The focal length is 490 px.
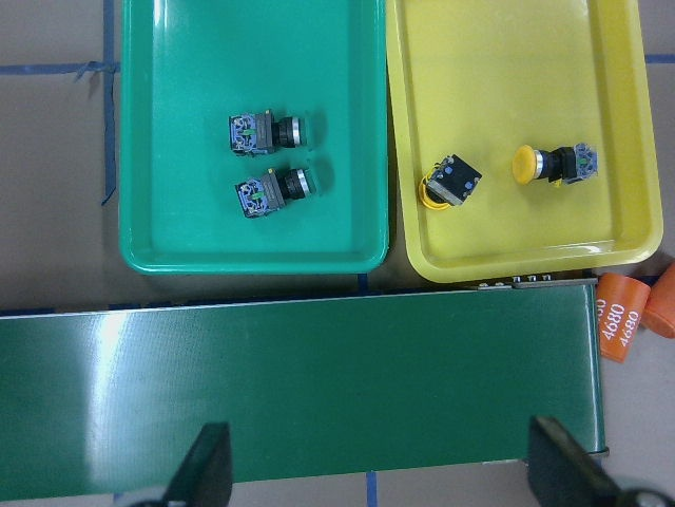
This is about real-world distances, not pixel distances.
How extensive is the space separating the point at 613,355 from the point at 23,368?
540mm

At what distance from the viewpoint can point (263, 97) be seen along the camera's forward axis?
492 mm

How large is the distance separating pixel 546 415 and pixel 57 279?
474 millimetres

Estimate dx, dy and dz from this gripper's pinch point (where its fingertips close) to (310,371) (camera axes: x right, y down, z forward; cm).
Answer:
(-3.7, 4.3, 26.0)

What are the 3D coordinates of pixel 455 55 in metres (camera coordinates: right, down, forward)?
(0.119, -0.204, 0.507)

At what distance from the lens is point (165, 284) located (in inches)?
18.95

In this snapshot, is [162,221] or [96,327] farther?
[162,221]

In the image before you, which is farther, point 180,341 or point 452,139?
point 452,139

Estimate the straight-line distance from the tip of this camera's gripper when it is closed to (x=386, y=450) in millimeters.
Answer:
285

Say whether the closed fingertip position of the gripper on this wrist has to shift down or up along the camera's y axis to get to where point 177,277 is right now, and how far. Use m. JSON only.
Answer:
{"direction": "up", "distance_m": 0.034}

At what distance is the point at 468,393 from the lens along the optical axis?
0.430 m

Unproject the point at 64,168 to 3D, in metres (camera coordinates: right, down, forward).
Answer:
(-0.267, -0.083, 0.476)

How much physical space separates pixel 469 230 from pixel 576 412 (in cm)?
19.5

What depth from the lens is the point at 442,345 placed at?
42.9 cm

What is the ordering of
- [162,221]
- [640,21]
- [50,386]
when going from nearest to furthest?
1. [50,386]
2. [162,221]
3. [640,21]

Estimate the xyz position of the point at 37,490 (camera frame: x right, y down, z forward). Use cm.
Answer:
(-24.8, 19.4, 39.9)

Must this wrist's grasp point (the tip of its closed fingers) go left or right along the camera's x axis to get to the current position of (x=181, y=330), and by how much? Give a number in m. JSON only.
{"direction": "left", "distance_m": 0.145}

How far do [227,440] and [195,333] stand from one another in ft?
0.941

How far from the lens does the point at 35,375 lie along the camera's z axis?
404mm

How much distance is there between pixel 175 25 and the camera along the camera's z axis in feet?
1.598

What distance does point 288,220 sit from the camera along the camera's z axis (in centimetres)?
49.1

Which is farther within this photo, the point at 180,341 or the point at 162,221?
the point at 162,221

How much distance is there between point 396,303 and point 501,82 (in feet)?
0.868

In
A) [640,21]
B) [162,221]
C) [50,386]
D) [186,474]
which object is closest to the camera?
[186,474]

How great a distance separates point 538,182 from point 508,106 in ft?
0.278

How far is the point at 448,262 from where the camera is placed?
48.8 centimetres

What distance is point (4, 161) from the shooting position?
0.472 m
